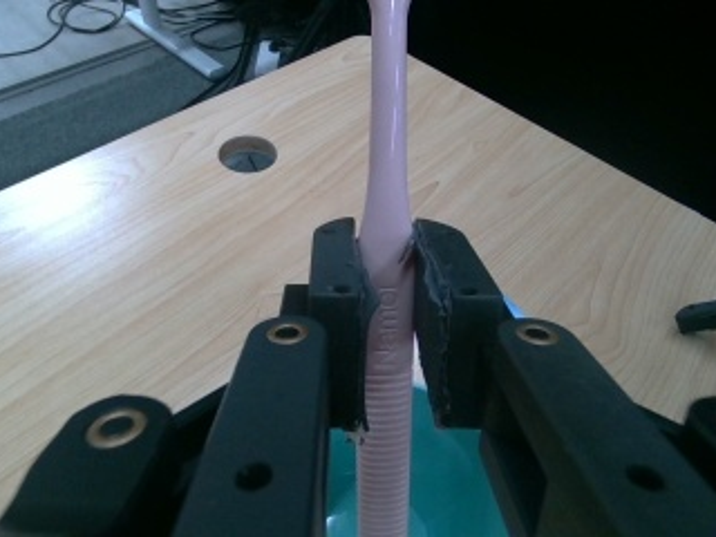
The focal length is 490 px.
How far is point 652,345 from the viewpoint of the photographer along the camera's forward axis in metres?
0.339

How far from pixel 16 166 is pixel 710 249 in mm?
1446

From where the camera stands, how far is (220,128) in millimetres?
427

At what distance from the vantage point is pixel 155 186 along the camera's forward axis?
376 millimetres

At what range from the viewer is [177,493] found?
0.205 ft

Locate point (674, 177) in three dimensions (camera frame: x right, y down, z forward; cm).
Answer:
(38.8, -11.1, 59.5)

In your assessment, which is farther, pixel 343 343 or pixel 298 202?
pixel 298 202

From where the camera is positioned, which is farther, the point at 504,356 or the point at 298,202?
the point at 298,202

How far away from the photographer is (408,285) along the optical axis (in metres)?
0.099

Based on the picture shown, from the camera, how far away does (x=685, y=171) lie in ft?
1.912

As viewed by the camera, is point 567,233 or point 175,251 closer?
point 175,251

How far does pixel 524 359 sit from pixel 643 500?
0.025 meters

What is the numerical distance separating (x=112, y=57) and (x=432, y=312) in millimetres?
1822

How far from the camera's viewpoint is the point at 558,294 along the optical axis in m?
0.357

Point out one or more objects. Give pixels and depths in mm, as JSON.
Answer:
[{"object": "toothbrush", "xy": [385, 236], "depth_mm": 94}]

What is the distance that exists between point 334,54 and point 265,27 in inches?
51.40

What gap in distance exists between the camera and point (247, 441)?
55 millimetres

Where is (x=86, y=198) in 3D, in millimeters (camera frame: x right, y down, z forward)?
(-204, -53, 360)
